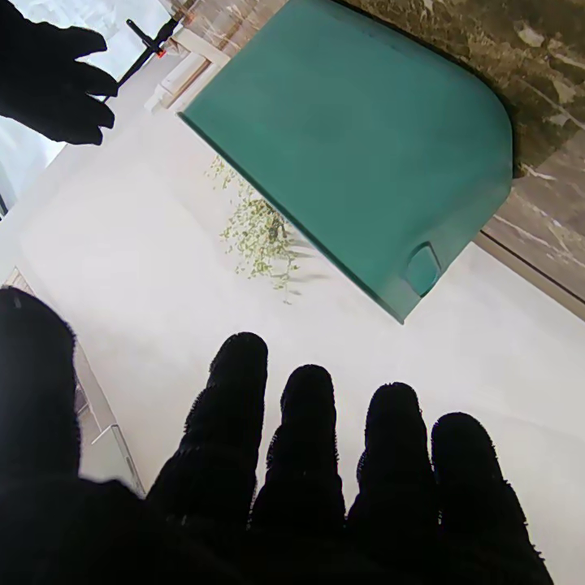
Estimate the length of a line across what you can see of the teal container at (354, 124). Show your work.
Actual size ≈ 23.2 cm
Edges: (258, 32), (474, 235)
Apparent size = √((474 − 258)² + (235 − 32)²) = 296 px
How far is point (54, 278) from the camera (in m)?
0.959
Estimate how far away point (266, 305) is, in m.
0.727
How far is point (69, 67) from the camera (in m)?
0.319
